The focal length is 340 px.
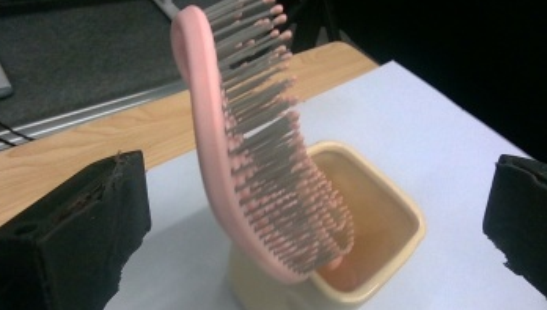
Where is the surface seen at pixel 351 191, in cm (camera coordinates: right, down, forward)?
(5.1, 2.4, 22.3)

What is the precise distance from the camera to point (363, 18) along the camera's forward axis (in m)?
1.278

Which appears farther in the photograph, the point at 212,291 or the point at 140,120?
the point at 140,120

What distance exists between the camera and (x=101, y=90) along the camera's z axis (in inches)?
48.11

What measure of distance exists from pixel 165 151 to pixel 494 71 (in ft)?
2.900

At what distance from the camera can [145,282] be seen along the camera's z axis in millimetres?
241

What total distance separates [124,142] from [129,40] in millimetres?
1270

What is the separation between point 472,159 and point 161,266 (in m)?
0.361

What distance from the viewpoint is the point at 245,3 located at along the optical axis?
0.297ft

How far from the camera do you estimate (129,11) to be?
156.3cm

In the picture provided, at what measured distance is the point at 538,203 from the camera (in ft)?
0.230

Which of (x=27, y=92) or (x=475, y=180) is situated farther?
(x=27, y=92)

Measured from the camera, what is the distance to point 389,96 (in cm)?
45.0

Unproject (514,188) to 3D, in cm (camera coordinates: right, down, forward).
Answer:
(5.5, 0.8, 7.6)

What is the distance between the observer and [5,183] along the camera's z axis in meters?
0.289

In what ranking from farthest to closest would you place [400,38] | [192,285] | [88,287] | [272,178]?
[400,38], [192,285], [272,178], [88,287]

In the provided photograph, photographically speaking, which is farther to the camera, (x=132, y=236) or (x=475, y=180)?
(x=475, y=180)

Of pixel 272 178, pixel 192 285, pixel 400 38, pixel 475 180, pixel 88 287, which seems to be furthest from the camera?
pixel 400 38

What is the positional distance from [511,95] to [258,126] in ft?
3.198

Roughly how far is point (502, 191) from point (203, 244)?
0.226m

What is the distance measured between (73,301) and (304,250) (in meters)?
0.075

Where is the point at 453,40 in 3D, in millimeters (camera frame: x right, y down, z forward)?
(511, -326, 945)

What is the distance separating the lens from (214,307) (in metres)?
0.239
